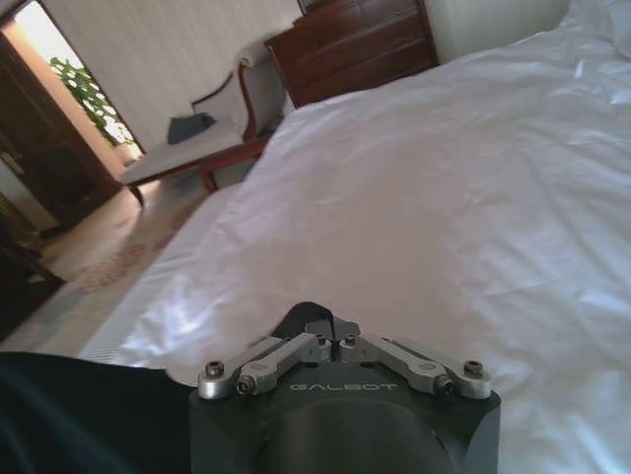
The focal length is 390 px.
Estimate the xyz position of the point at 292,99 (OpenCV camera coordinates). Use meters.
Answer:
(-0.143, -1.086, 2.997)

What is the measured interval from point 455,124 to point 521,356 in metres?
0.645

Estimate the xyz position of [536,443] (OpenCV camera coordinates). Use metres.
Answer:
(0.201, 0.182, 0.340)

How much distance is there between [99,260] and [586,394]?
10.909ft

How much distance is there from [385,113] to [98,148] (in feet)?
14.641

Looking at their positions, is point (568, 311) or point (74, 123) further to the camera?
point (74, 123)

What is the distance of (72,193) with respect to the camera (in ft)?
14.051

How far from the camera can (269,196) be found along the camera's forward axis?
1024 mm

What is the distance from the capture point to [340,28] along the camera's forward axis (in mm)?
2605

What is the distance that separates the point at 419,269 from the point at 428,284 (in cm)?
3.6

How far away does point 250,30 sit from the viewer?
10.404 feet

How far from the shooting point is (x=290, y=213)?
2.892 ft

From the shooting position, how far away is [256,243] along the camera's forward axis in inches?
33.34

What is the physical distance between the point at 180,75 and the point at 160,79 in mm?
238

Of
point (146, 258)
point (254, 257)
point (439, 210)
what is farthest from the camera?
point (146, 258)

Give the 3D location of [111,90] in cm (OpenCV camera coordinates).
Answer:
(-199.1, -148.9, 384.4)

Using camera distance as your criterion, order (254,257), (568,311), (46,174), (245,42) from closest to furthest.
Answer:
(568,311)
(254,257)
(245,42)
(46,174)

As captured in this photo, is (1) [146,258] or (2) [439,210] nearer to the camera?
(2) [439,210]

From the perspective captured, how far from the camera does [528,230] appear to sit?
1.797ft

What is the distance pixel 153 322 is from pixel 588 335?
70.8 centimetres

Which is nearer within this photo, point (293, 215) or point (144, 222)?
point (293, 215)

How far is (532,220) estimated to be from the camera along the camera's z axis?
0.558 metres

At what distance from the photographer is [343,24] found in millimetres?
2587
